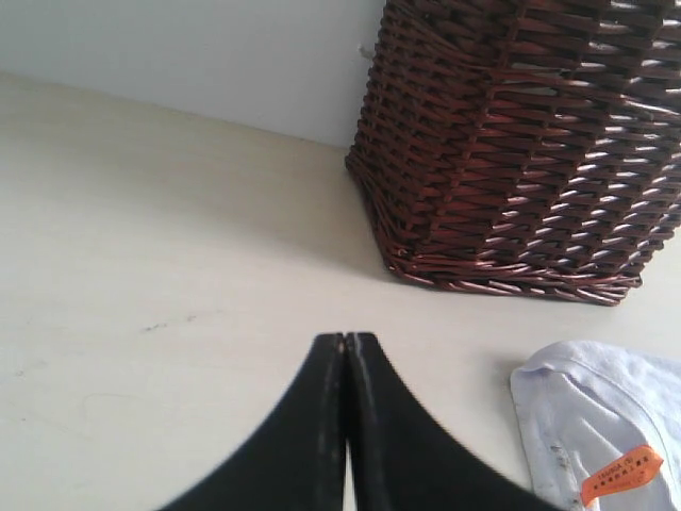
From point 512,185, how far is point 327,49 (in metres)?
0.30

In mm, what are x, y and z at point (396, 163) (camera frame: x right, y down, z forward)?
(52, -62, 474)

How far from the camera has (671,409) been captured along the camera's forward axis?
1.220 ft

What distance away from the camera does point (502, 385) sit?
39.8 cm

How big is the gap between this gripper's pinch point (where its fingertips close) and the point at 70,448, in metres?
0.22

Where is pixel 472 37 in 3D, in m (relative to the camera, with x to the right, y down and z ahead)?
(0.091, -0.132, 0.360)

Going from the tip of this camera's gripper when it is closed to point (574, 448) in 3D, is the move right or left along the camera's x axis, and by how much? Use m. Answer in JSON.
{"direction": "right", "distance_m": 0.151}

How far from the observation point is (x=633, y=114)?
15.08 inches

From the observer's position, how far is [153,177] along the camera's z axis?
49.5 centimetres

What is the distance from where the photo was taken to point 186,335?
351mm

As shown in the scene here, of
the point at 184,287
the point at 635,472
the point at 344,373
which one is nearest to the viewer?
the point at 344,373

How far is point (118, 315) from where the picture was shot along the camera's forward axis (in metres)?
0.35

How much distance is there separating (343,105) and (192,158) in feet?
0.66

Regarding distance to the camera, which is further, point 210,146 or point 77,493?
point 210,146

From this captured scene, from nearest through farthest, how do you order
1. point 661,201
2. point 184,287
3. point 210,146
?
point 184,287
point 661,201
point 210,146

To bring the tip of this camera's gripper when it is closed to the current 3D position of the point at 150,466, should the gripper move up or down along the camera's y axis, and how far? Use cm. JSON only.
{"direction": "down", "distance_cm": 9.0}

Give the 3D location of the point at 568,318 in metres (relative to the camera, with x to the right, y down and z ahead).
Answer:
(0.217, 0.082, 0.497)

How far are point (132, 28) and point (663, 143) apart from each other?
522 mm

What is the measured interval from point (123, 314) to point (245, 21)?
36.3 cm

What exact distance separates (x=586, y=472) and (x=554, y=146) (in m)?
0.22

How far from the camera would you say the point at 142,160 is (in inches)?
20.25

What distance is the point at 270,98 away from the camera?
0.63 metres

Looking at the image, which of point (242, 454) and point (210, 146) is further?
point (210, 146)

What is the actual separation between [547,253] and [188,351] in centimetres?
31.9

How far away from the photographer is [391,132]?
0.49m

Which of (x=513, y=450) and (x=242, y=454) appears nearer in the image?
(x=242, y=454)

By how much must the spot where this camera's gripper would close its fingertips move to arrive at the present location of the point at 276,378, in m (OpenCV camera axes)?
(-0.042, 0.064, 0.223)
